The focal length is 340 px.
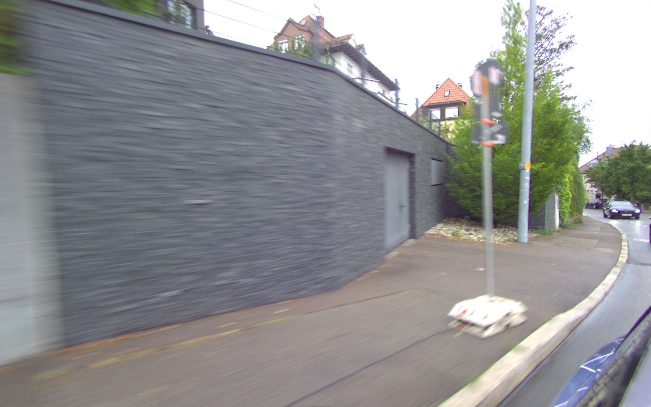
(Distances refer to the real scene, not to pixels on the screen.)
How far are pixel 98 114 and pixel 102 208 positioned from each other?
2.57 feet

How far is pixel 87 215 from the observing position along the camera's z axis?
2874 mm

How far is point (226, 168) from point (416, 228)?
7.03 meters

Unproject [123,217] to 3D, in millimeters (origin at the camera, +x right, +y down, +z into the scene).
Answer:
(-1795, 154, 3053)

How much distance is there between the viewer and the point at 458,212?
15005 mm

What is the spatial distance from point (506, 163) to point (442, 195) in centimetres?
288

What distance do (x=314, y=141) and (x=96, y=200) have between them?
2490mm

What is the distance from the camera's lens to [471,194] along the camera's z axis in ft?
39.9

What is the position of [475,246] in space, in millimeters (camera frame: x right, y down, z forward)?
(4033, 1164, 8783)

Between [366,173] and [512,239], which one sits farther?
[512,239]

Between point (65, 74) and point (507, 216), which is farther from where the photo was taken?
point (507, 216)

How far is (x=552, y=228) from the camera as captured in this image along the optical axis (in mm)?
14196

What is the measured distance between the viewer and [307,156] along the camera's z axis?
4338 mm

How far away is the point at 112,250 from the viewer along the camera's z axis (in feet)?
9.81

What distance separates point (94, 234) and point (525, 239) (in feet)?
36.7

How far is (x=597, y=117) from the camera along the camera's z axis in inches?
964

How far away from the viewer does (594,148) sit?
25159 millimetres

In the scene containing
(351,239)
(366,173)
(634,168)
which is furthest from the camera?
(634,168)

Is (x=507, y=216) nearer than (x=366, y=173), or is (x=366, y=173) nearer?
(x=366, y=173)

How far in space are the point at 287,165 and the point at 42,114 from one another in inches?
91.1

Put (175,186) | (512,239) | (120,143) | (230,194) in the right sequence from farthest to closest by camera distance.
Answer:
(512,239), (230,194), (175,186), (120,143)

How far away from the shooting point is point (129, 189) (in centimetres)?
307

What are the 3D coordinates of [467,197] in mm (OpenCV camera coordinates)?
(5257, -57, 12119)
